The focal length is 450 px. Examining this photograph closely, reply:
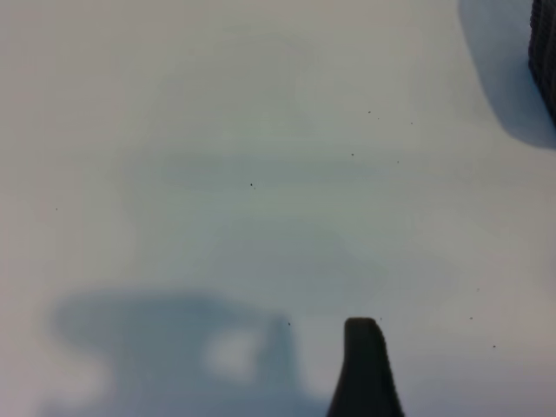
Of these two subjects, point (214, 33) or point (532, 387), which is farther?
point (214, 33)

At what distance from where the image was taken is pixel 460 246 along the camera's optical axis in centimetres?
28.5

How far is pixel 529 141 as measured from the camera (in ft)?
1.059

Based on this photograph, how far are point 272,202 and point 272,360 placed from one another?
0.097 m

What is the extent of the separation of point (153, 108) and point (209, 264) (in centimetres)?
12.6

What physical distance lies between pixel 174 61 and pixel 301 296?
203mm

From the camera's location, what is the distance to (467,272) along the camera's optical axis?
27.7 centimetres

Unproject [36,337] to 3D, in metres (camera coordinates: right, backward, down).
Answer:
(-0.139, -0.256, 0.079)

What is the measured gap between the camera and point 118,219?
287mm

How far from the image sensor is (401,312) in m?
0.266

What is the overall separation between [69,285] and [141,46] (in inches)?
7.39

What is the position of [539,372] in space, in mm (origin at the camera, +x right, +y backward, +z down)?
(143, -253, 98)

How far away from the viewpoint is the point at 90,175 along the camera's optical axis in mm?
300

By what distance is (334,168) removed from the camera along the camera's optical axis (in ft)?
1.006

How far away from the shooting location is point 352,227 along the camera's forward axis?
0.288 m

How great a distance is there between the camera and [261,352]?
0.254 metres

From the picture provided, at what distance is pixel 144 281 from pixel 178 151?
0.092 metres

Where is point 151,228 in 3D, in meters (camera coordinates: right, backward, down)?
(-0.084, -0.286, 0.020)

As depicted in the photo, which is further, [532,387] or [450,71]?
[450,71]

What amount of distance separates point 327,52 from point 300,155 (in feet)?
0.317
